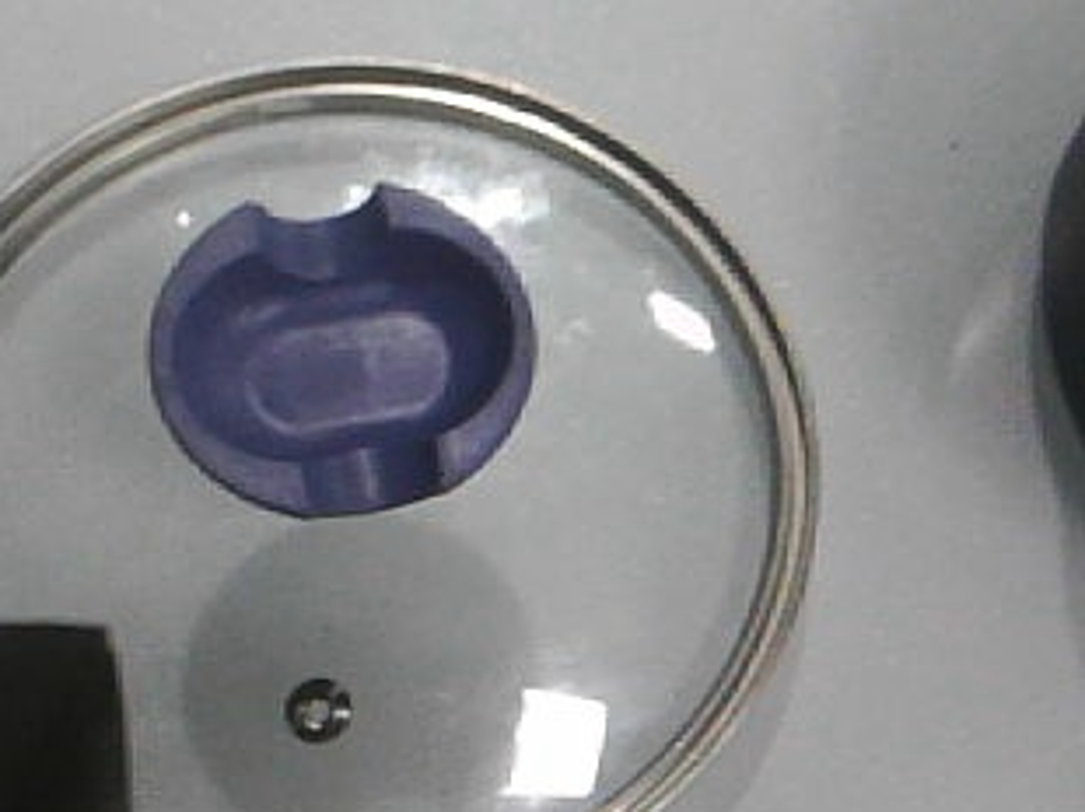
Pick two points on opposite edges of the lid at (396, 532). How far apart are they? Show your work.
Physical span ≈ 17.1 cm
Endpoints: (43, 163), (661, 808)
Apparent span = √((661 - 43)² + (808 - 163)²) = 893 px
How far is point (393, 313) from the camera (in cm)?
29.1
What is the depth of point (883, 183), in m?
0.37
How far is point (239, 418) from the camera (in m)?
0.28
